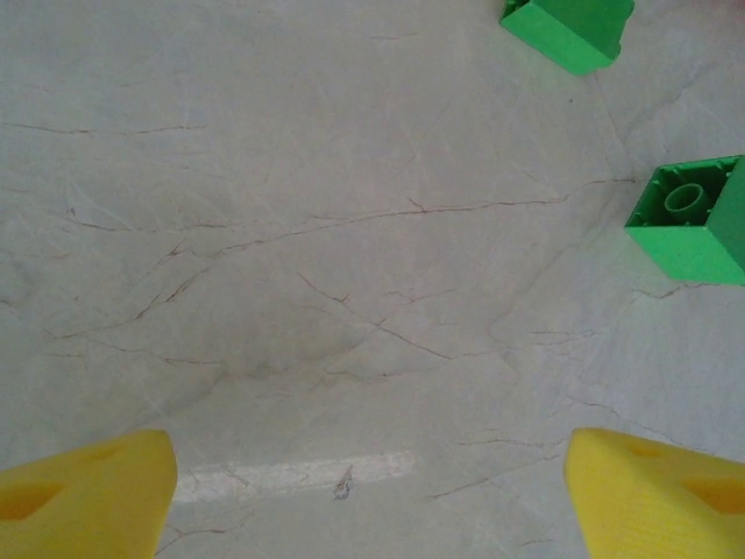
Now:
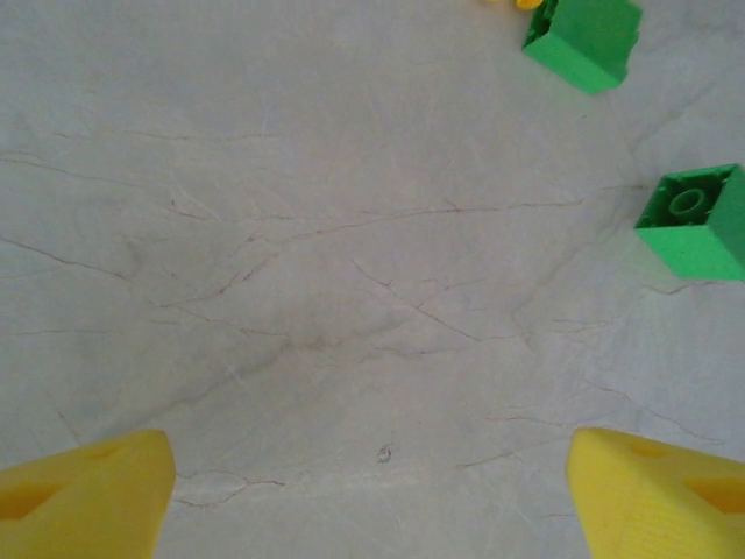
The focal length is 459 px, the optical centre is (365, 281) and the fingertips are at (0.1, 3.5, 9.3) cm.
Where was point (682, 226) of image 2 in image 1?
[679, 225]
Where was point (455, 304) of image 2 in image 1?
[422, 319]
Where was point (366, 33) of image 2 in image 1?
[311, 0]
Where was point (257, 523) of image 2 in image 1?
out of view
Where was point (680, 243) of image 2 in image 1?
[675, 245]
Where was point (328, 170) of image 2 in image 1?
[268, 168]
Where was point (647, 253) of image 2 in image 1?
[639, 254]
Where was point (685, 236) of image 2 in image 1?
[681, 237]
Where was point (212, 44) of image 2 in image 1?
[115, 13]
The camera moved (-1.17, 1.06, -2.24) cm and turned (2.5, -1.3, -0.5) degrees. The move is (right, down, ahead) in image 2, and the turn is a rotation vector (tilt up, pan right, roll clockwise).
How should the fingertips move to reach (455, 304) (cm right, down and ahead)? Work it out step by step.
Match in image 1: (422, 319)
Lens distortion: small
Corrected for the turn = (422, 319) rotated by (-2.5, 1.3, 0.5) degrees = (432, 340)
Shift in y = 340 - 304 = 36 px
Pixels from centre = 340 - 281 = 59 px
Depth = (focal length * move down - pixels from centre * move ahead) / shift = (459 * 1.06 - 59 * (-2.24)) / 36 = (486.54 - (-132.16)) / 36 = 618.7 / 36 = 17.2 cm
Right of the camera = (x - centre x) * depth / focal length = (455 - 365) * 17.2 / 459 = 3.4 cm
Down from the camera = (y - centre y) * depth / focal length = (304 - 281) * 17.2 / 459 = 0.9 cm
From the fingertips = (right, down, depth) - fingertips = (3.4, 0.9, 17.2) - (0.1, 3.5, 9.3) = (3.3, -2.6, 7.9) cm
Is that point where the fingertips would close? no
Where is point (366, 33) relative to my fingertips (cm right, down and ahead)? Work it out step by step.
Match in image 1: (311, 0)
Lens distortion: small
Corrected for the turn = (311, 0) rotated by (-2.5, 1.3, 0.5) degrees = (325, 27)
Shift in x = 325 - 366 = -41 px
Pixels from centre = 325 - 365 = -40 px
Depth = (focal length * move right - pixels from centre * move ahead) / shift = (459 * (-1.17) - (-40) * (-2.24)) / (-41) = (-537.03 - 89.6) / (-41) = -626.63 / (-41) = 15.3 cm
Right of the camera = (x - centre x) * depth / focal length = (366 - 365) * 15.3 / 459 = 0.0 cm
Down from the camera = (y - centre y) * depth / focal length = (33 - 281) * 15.3 / 459 = -8.3 cm
From the fingertips = (right, down, depth) - fingertips = (0.0, -8.3, 15.3) - (0.1, 3.5, 9.3) = (-0.1, -11.8, 6.0) cm
Is that point where the fingertips would close? no
